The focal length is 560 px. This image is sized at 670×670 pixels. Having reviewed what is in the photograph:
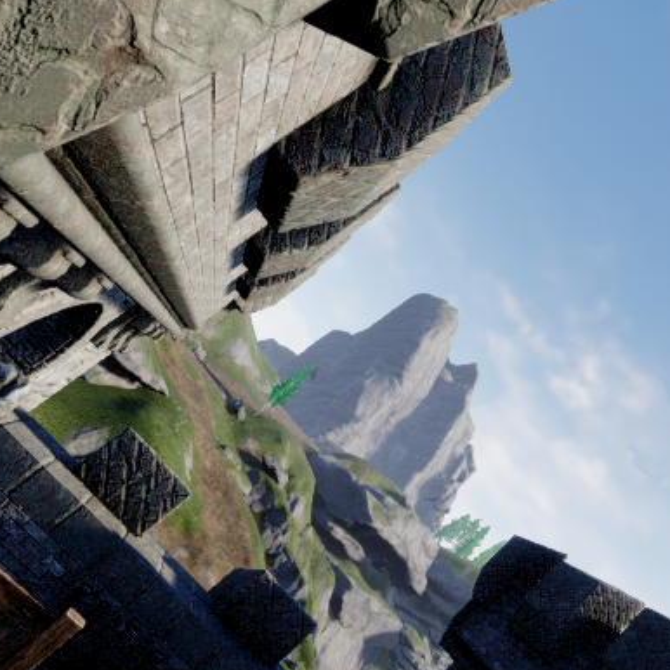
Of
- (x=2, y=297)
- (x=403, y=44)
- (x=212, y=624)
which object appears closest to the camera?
(x=403, y=44)

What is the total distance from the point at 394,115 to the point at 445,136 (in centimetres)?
65

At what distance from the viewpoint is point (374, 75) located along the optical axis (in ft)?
12.4

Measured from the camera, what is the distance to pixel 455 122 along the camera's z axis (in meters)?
4.05

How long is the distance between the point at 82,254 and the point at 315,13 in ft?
6.71

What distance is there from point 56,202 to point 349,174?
1.83 metres

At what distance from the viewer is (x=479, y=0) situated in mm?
2043

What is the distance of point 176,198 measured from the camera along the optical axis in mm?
3436

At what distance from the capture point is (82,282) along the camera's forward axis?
4.46 metres

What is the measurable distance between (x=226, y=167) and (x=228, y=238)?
2.02 meters

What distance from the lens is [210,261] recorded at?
598 centimetres

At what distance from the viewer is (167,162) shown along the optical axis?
2.86m

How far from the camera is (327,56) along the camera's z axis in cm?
300

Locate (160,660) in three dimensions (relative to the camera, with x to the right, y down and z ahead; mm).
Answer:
(-2368, 4484, 7526)

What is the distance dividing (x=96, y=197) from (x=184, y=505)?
4292 cm

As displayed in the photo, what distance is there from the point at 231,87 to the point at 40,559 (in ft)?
23.6

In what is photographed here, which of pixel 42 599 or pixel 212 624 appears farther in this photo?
pixel 212 624

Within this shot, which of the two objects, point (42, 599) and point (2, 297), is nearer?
point (2, 297)

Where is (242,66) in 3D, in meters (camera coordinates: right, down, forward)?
(-0.35, -1.05, 2.48)

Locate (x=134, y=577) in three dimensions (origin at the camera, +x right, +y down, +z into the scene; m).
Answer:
(-2.71, 3.35, 7.73)

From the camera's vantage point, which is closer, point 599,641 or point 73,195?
point 73,195

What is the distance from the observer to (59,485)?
766cm

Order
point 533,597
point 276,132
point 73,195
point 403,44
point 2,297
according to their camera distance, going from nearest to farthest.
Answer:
point 403,44
point 73,195
point 276,132
point 2,297
point 533,597
